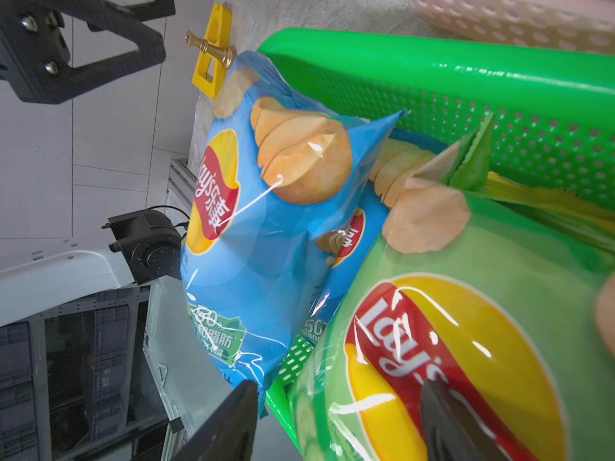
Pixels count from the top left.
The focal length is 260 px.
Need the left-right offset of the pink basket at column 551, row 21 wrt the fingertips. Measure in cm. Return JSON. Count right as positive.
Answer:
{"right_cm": 10}
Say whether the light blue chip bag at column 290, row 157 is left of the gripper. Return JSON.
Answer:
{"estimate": true}
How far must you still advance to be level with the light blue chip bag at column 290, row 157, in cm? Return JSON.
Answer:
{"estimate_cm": 7}
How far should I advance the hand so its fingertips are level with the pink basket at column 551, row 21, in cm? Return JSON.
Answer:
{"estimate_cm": 10}
